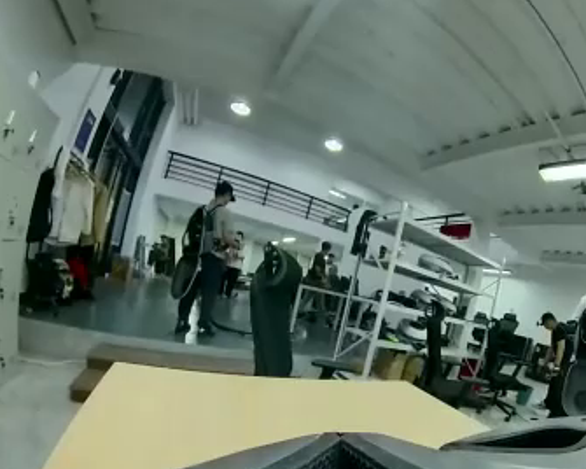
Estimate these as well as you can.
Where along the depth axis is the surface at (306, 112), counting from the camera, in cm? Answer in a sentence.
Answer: The distance between the lens and the surface at (306, 112) is 252.1 centimeters.
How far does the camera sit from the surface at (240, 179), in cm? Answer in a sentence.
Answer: Along the camera's viewing axis, the surface at (240, 179) is 588.7 centimeters out.
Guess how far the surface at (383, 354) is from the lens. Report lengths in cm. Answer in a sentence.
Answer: From the lens, the surface at (383, 354) is about 230.0 centimeters away.
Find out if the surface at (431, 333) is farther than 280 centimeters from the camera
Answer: no
